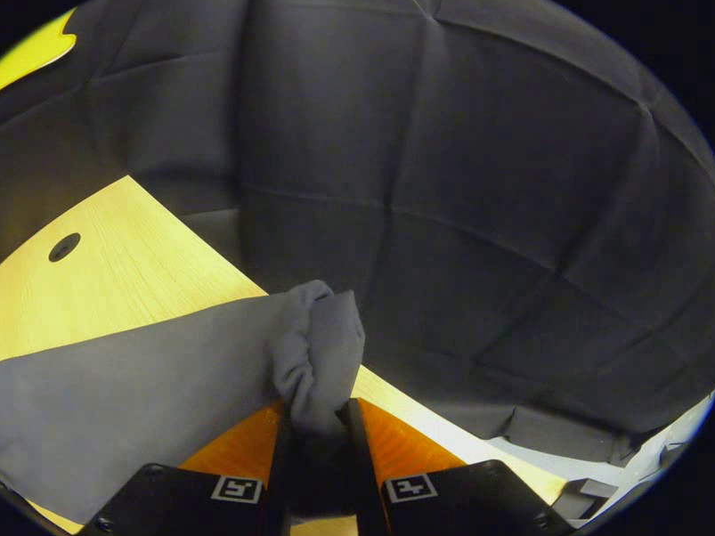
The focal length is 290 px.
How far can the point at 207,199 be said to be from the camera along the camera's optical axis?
1.612 ft

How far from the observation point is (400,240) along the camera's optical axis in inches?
19.11

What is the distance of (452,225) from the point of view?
17.37 inches

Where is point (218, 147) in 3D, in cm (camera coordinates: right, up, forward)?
(-23.8, 25.1, 42.7)

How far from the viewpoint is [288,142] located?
41.1cm

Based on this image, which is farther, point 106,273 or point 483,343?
point 483,343

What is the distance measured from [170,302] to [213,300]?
40 millimetres

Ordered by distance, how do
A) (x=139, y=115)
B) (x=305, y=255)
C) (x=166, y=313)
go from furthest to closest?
1. (x=305, y=255)
2. (x=139, y=115)
3. (x=166, y=313)

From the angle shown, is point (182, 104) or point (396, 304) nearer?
point (182, 104)

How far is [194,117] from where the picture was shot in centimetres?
36.2

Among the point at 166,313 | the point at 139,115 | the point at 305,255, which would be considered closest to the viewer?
the point at 166,313

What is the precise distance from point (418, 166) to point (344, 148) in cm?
11.5

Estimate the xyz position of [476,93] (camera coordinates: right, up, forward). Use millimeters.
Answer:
(175, 269, 301)

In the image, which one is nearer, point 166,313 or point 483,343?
point 166,313

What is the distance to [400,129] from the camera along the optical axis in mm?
367

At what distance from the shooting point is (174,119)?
0.34 meters

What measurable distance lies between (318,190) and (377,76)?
9.28 inches

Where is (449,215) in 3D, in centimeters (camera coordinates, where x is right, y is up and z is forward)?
(14.7, 9.4, 43.3)

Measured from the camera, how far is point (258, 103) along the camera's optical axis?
1.218 ft

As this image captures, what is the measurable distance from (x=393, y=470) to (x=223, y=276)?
0.22 m

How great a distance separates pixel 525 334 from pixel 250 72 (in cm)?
75.1

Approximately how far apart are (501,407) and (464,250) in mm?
574

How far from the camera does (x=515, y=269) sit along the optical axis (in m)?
0.45
